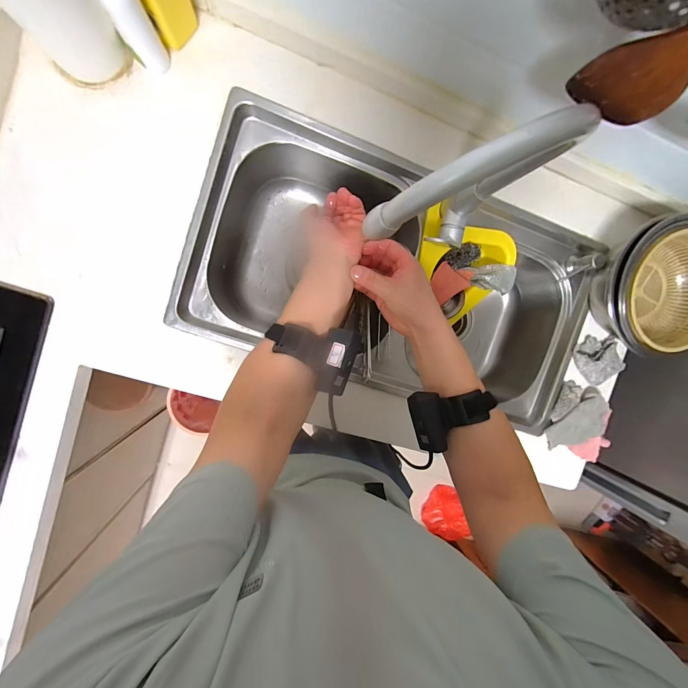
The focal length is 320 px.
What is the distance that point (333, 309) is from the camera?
0.369 metres

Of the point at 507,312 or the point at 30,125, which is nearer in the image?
the point at 30,125

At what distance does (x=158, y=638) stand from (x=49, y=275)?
22.50 inches

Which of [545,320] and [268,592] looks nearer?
[268,592]

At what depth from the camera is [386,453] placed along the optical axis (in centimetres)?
63.6

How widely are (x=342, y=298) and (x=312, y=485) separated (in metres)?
0.247

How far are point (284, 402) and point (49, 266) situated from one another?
1.566 ft

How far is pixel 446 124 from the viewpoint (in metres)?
0.541

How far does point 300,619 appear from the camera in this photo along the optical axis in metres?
0.185

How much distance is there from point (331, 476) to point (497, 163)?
16.68 inches

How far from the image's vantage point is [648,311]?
2.094ft

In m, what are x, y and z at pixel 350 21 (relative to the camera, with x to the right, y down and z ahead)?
(0.010, -0.487, 0.483)

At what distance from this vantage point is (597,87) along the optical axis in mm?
327

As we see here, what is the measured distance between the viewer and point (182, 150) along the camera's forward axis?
1.780 ft

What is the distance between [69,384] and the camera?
1.700 ft

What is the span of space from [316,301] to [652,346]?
1.949 feet

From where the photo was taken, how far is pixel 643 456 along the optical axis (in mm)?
821

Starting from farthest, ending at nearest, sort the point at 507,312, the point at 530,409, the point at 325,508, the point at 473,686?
the point at 507,312 → the point at 530,409 → the point at 325,508 → the point at 473,686

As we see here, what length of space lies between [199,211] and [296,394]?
0.374 metres

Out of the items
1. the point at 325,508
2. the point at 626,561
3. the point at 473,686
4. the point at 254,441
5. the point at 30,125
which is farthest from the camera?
the point at 626,561

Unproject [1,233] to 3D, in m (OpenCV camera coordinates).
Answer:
(-0.523, -0.168, 0.488)

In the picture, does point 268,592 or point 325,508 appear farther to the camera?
point 325,508

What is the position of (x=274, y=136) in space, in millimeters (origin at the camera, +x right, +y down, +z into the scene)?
(-119, -354, 546)
